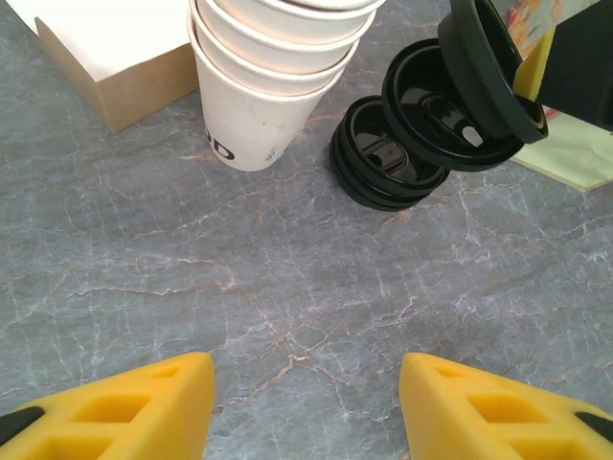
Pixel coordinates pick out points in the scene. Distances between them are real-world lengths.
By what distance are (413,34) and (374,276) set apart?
0.263 m

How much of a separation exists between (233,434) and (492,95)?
0.241 metres

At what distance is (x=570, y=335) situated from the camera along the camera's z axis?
325 mm

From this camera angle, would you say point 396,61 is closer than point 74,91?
Yes

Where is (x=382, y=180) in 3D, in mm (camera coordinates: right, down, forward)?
(56, -35, 262)

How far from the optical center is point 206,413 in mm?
89

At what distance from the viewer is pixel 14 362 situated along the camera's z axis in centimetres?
22.0

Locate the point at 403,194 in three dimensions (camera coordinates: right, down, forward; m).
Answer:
(0.073, -0.026, 0.271)

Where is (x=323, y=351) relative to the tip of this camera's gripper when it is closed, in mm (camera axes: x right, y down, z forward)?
(14, 51, 174)

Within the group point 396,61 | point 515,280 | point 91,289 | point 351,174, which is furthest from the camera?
point 515,280

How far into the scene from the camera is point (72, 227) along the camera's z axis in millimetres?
249

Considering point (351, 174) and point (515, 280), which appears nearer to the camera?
point (351, 174)

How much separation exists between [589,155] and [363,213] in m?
0.213

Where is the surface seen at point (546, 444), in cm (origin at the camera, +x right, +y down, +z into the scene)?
(3.8, 3.3, 5.8)

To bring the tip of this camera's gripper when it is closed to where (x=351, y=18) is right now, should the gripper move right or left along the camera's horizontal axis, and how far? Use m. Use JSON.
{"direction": "right", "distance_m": 0.018}

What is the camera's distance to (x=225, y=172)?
289mm

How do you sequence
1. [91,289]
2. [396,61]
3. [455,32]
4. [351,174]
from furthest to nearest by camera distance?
[351,174]
[91,289]
[396,61]
[455,32]

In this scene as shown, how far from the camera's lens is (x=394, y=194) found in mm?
273

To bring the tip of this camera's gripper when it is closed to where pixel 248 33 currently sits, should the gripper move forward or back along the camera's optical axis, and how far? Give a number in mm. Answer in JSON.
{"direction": "forward", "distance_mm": 59}

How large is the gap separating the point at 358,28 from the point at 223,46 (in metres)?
0.061

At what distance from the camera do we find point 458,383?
7.3 centimetres

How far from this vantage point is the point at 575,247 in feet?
1.170

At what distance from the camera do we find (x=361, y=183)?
0.275 metres

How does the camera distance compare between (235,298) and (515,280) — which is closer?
(235,298)

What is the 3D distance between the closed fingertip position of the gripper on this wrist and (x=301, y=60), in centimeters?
13.2

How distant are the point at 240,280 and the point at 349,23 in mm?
177

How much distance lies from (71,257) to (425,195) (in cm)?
24.9
